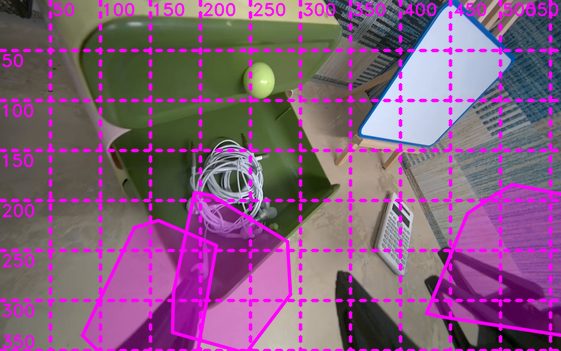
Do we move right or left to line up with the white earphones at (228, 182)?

Left

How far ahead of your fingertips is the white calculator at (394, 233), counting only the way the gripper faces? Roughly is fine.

259 millimeters

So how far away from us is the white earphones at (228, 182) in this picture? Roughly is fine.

219 millimeters

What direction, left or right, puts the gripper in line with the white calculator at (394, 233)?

Right

